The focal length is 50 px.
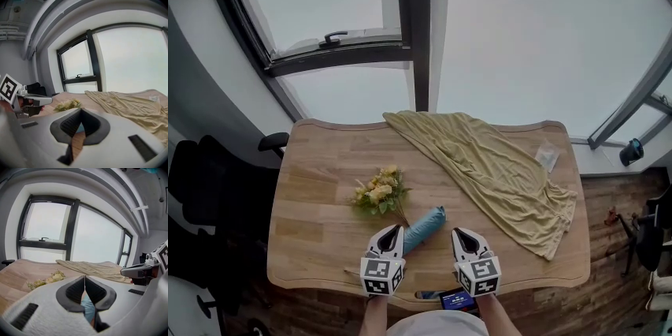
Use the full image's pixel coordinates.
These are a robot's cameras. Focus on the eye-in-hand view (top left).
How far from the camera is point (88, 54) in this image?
0.852 metres

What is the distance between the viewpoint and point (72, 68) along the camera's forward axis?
109.1 cm

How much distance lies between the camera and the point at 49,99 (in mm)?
141

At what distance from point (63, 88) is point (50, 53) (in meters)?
0.934

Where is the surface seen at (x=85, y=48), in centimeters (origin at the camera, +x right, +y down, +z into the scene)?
(4.3, -69.7, 83.5)

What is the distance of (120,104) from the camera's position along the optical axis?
301 mm

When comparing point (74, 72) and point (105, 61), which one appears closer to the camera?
point (105, 61)

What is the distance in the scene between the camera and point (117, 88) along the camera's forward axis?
2.557ft

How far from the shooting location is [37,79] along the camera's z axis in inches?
43.19

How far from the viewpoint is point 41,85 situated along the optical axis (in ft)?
4.177

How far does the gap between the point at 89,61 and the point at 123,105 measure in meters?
0.853

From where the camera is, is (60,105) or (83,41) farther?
(83,41)

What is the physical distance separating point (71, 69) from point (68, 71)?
10.6 centimetres

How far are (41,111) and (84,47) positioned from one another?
1188mm

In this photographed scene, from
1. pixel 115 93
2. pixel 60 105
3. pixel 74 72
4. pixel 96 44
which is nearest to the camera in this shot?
pixel 60 105

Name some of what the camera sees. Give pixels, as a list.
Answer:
- umbrella (80,128)

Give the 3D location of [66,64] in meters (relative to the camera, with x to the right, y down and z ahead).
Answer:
(-0.447, -0.494, 1.148)

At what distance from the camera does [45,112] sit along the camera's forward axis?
1.100ft
